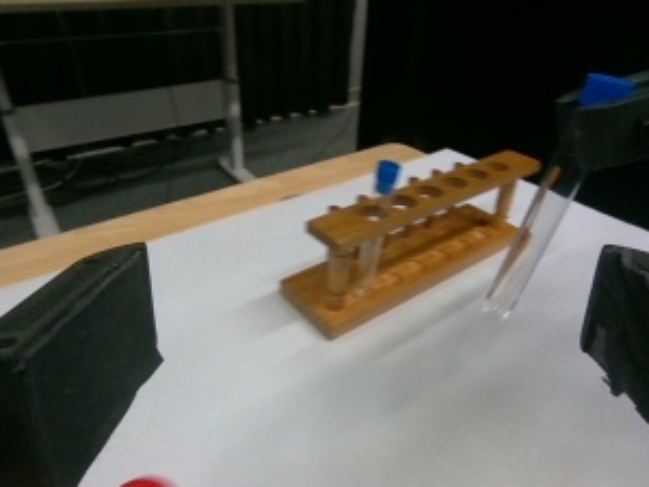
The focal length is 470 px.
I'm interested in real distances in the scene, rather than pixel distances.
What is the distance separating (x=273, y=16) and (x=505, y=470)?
7.687ft

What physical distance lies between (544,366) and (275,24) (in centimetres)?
228.2

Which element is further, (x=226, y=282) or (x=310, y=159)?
(x=310, y=159)

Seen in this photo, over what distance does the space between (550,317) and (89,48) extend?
1866 millimetres

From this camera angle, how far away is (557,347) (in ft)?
1.134

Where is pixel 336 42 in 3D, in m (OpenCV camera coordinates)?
(0.064, -1.086, 2.532)

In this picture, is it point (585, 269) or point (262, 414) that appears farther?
point (585, 269)

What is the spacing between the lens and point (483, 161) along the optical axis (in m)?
0.418

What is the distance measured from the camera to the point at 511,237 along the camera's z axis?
1.481 ft

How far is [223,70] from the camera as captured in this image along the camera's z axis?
173.5 cm

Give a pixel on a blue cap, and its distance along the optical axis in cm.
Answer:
[606, 89], 17.3 cm

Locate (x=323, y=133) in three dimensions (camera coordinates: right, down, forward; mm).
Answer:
(-6, -572, 2437)

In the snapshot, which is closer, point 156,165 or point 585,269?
point 585,269

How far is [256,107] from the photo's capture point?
2405 millimetres

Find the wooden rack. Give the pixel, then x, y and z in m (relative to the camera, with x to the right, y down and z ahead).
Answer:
(407, 252), at (0.074, 0.008, 0.418)

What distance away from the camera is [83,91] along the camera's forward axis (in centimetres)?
176.5

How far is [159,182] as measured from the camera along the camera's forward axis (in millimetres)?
1891

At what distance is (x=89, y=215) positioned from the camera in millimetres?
1661

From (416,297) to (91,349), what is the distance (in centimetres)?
34.1
